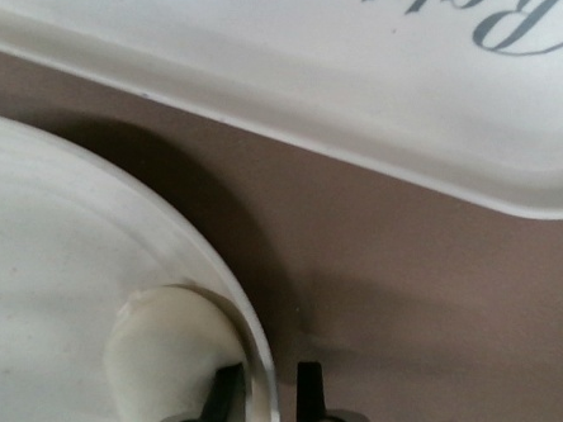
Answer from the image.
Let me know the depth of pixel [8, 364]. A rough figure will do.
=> About 19cm
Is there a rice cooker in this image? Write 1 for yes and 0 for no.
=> 0
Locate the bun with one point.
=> [168, 350]
